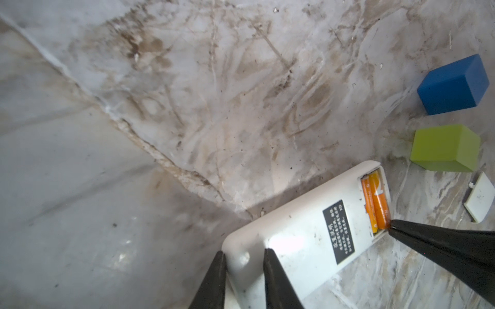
Prompt: Turning the picture 90 degrees anticlockwise into portrait, which half would hold the green cube seen at 446,146, the top or bottom?
Response: top

Prompt: In the camera's view, would moving the gripper a little to the right bring it sideways nearer to the solid blue cube seen at 447,91?
Response: yes

